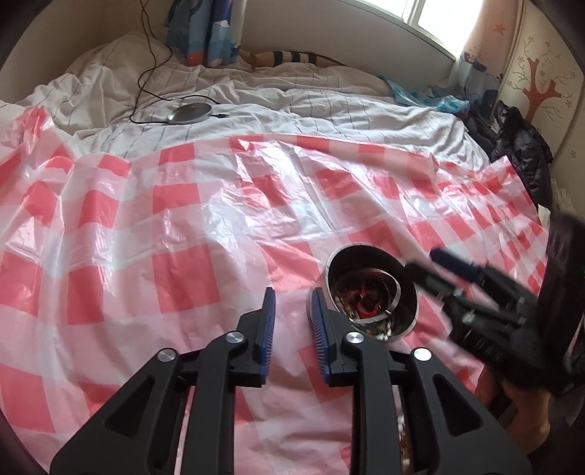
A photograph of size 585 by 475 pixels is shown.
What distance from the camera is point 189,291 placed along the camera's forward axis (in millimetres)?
178

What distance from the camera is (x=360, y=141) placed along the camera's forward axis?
1.252 feet

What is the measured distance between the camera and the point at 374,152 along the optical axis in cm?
38.3

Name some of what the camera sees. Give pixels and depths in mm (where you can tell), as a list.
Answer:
- silver bangle (393, 292)
- pink checked plastic sheet (182, 219): 210 mm
- round metal tin (367, 252): 213 mm

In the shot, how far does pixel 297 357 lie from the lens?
0.553 feet

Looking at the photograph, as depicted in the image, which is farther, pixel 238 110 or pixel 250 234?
pixel 238 110

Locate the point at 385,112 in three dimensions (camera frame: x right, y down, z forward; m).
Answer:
(0.284, -0.376, 0.557)

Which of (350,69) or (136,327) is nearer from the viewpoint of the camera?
(136,327)

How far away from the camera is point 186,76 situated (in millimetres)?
463

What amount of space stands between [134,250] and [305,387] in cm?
20.0

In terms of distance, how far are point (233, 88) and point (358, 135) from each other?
1.181ft

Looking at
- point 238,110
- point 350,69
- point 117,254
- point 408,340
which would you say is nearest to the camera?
point 117,254

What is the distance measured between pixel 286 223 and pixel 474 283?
0.213m

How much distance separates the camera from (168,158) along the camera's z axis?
285 millimetres

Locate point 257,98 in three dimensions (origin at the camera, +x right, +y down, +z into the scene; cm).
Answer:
(-8.7, -36.0, 50.0)

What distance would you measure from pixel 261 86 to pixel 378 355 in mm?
695

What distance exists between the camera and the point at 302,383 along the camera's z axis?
0.515 ft

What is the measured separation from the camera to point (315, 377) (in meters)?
0.161
